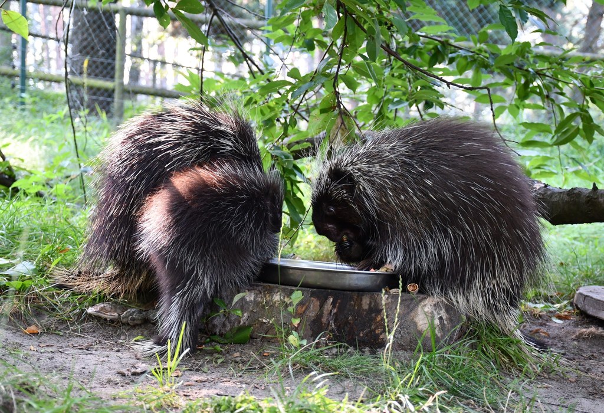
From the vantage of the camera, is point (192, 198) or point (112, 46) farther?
point (112, 46)

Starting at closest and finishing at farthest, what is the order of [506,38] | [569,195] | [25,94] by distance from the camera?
1. [569,195]
2. [25,94]
3. [506,38]

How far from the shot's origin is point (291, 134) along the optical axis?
3.47m

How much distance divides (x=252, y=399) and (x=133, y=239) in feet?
4.36

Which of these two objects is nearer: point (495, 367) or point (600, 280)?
point (495, 367)

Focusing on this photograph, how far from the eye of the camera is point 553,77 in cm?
306

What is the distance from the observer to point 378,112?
3.61m

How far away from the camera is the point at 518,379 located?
7.29ft

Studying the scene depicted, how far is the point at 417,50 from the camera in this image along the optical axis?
11.5 ft

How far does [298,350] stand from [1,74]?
768 cm

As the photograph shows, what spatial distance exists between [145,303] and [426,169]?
5.56 ft

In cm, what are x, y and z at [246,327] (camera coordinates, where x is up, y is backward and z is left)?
(-59, -255, 27)

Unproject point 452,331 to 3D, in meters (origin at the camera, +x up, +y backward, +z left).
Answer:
(-0.59, -2.46, -0.72)

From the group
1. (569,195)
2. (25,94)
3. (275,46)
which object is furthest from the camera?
(25,94)

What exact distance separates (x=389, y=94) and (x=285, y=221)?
1.13 meters

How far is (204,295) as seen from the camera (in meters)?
2.46

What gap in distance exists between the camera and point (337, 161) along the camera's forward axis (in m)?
2.94

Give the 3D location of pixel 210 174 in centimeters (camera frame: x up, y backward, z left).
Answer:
(15, -253, 44)

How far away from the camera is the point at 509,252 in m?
2.52

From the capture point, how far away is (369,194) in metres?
2.72

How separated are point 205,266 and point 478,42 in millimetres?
2305

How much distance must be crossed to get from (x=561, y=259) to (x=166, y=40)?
1184 centimetres

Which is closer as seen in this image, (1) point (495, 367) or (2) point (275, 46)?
(1) point (495, 367)
